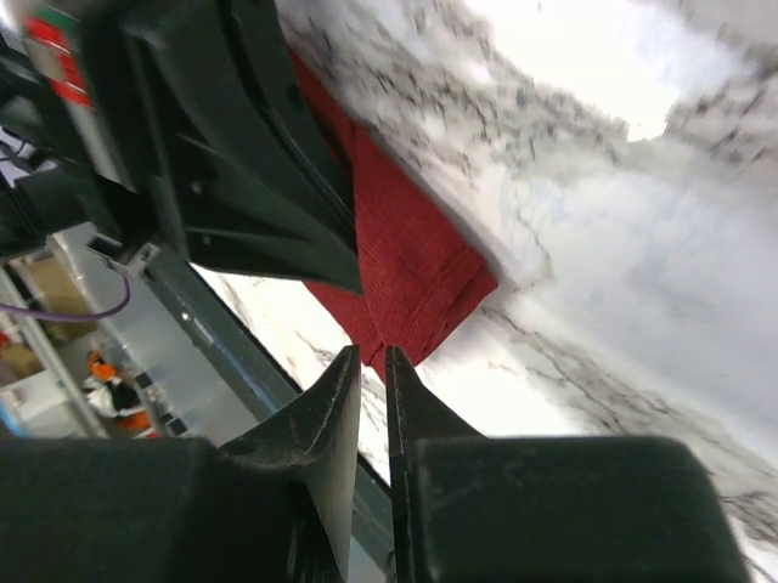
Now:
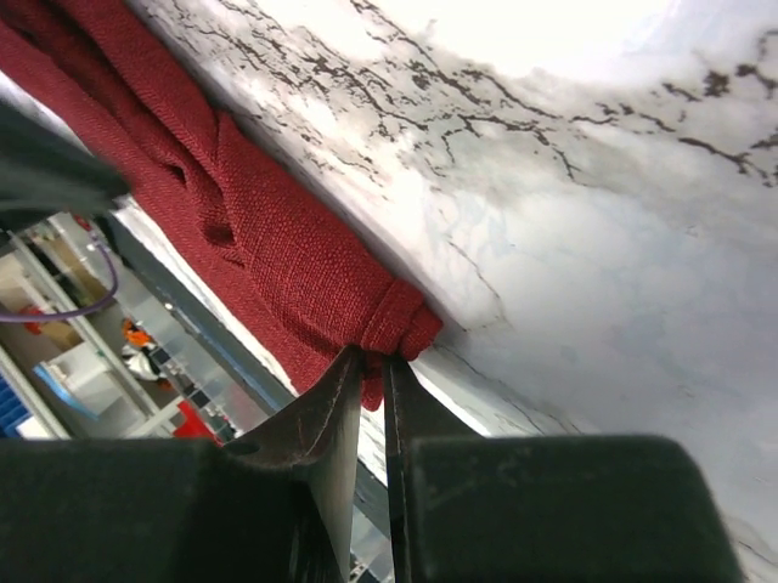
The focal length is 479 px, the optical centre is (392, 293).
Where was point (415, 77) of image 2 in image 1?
[517, 98]
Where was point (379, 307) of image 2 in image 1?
[456, 266]
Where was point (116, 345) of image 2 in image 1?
[78, 377]
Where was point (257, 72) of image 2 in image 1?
[386, 95]
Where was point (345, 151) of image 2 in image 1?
[447, 151]
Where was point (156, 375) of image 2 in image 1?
[116, 413]
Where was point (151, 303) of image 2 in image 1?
[156, 318]
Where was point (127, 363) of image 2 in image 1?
[87, 397]
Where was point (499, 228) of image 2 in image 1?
[558, 203]
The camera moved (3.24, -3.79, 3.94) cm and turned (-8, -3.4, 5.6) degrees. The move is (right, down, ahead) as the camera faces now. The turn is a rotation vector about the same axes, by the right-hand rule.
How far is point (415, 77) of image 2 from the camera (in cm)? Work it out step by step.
In image 1: (517, 98)
Lens distortion: small
With the camera's turn undone = (517, 98) rotated by (8, 3.4, -5.6) degrees = (533, -4)
Disparity in x = 533 - 415 = 118 px
Pixels from centre = 533 - 392 = 141 px
Depth = (focal length * move right - pixels from centre * move ahead) / disparity = (479 * 3.24 - 141 * 3.94) / 118 = (1551.96 - 555.54) / 118 = 996.42 / 118 = 8.4 cm
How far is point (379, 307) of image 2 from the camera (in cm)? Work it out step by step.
In image 1: (456, 266)
Lens distortion: small
With the camera's turn undone = (456, 266) rotated by (8, 3.4, -5.6) degrees = (480, 190)
Disparity in y = 190 - 307 = -117 px
Pixels from centre = 190 - 293 = -103 px
Depth = (focal length * move down - pixels from centre * move ahead) / disparity = (479 * (-3.79) - (-103) * 3.94) / (-117) = (-1815.41 - (-405.82)) / (-117) = -1409.59 / (-117) = 12.0 cm
